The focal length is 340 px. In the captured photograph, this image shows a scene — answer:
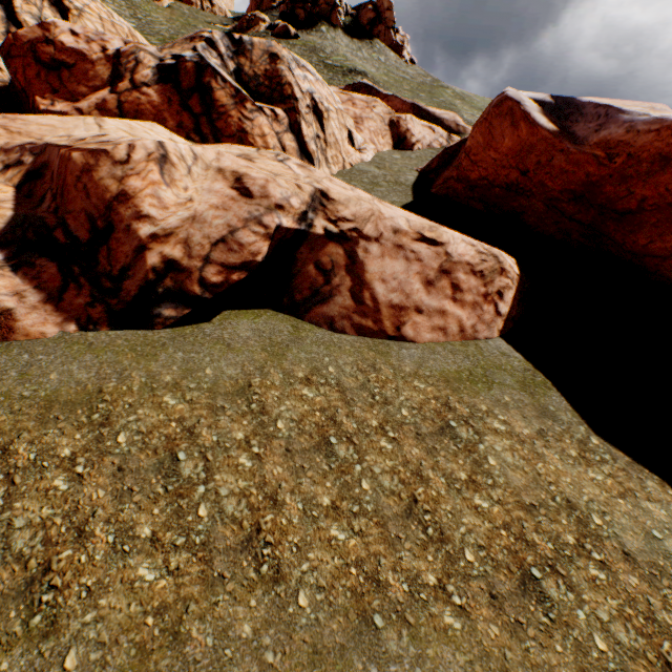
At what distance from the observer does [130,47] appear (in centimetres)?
1620

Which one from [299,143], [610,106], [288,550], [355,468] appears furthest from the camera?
[299,143]

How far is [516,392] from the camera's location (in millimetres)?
9172

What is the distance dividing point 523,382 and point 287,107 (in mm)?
18217

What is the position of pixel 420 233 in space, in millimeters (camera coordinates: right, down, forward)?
(2759, -3342, 10969)

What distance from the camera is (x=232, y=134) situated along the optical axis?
55.4 feet

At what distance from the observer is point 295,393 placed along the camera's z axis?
7988 millimetres

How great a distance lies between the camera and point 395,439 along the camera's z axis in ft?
24.8

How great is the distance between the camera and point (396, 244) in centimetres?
1062

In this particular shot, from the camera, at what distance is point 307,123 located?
19.0 m

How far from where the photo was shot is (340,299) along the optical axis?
10.1 metres

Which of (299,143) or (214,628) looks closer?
(214,628)

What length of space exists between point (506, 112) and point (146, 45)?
60.2 ft

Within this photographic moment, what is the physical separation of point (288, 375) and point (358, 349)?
233 centimetres

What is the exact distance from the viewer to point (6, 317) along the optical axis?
727cm

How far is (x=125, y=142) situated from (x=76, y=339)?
17.1ft

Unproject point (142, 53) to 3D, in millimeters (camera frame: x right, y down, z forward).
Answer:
(-9306, -13593, 16141)

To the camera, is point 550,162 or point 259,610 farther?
point 550,162

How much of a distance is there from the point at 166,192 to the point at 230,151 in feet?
15.5

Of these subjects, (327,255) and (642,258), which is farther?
(642,258)

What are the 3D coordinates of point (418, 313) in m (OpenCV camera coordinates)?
(2.55, -0.70, 10.38)

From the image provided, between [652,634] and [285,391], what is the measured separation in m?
7.71

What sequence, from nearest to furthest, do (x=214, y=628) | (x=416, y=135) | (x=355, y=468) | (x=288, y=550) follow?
(x=214, y=628) < (x=288, y=550) < (x=355, y=468) < (x=416, y=135)
